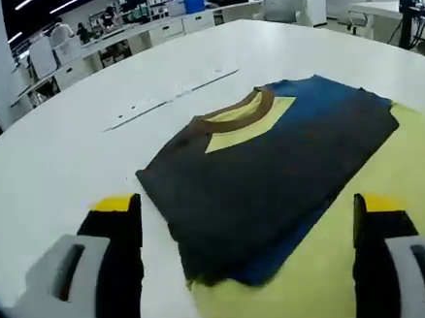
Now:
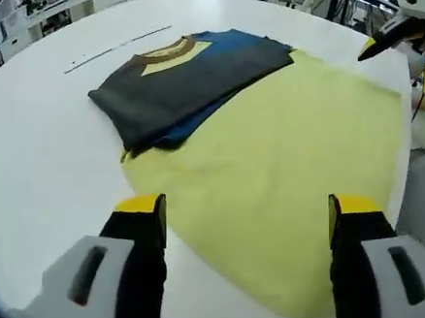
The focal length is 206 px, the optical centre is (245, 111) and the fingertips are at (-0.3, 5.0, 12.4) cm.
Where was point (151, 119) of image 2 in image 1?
[225, 231]
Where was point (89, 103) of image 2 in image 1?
[137, 187]
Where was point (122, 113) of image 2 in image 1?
[182, 217]
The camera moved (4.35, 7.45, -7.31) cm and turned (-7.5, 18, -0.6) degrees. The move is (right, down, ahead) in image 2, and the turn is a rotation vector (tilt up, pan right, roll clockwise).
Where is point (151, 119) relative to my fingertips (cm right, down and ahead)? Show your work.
In image 1: (225, 231)
Lens distortion: too large to triangulate
Depth by eye ≈ 21.4 cm
Right of the camera ≈ -10.5 cm
Down from the camera ≈ 0.9 cm
Offset = (right, down, depth) − fingertips = (-10.5, 0.9, 21.4) − (-0.3, 5.0, 12.4) = (-10.2, -4.1, 9.0) cm
Would closing now pinch that exact spot? no
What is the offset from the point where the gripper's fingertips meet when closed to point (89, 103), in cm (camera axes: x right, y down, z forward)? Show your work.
In image 1: (137, 187)
Lens distortion: too large to triangulate
Depth by eye ≈ 24.1 cm
Right of the camera ≈ -23.1 cm
Down from the camera ≈ -1.3 cm
Offset = (right, down, depth) − fingertips = (-23.1, -1.3, 24.1) − (-0.3, 5.0, 12.4) = (-22.8, -6.3, 11.7) cm
Would closing now pinch that exact spot? no
